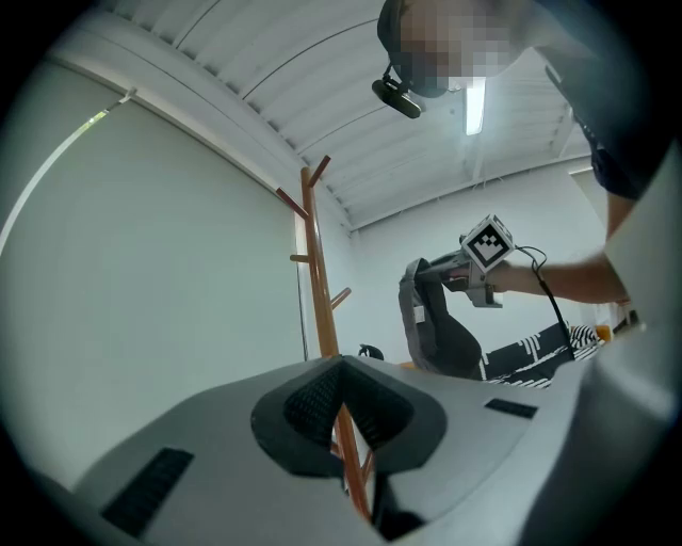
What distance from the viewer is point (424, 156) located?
1.71 metres

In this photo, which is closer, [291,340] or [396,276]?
[291,340]

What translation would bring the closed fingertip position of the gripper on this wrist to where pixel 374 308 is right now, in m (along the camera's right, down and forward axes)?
(0.480, 0.473, 2.184)

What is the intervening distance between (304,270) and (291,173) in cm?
105.3

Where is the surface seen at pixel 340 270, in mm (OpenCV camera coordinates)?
(-9, -30, 1917)

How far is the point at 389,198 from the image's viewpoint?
241.2 cm

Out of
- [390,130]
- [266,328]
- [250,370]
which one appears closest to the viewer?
[250,370]

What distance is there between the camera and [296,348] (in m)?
1.16

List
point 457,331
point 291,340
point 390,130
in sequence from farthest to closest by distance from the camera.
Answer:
point 390,130 > point 291,340 > point 457,331

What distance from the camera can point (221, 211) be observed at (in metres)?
0.92

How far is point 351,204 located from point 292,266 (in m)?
1.56

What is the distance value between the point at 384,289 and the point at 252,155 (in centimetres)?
226.5

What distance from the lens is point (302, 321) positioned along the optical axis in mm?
1306

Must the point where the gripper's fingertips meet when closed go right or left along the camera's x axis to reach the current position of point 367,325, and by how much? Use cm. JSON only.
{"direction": "right", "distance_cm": 34.8}

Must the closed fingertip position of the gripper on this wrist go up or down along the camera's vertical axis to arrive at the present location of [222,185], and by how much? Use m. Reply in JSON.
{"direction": "up", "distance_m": 0.720}

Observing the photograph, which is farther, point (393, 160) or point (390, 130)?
point (393, 160)

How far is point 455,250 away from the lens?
197.7 centimetres

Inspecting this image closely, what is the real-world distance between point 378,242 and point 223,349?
2383 millimetres

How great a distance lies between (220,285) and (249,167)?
1123 millimetres

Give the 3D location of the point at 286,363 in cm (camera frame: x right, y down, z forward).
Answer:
(-38.8, 63.8, 101.5)

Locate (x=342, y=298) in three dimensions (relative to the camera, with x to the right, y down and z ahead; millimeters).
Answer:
(3, 55, 345)

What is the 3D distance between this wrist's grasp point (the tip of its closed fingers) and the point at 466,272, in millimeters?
263

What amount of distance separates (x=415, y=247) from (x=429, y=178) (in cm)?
112.3

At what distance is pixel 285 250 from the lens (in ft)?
4.68

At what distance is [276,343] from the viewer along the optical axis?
39.80 inches

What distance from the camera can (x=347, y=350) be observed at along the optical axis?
1444 mm

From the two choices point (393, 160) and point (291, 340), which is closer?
point (291, 340)
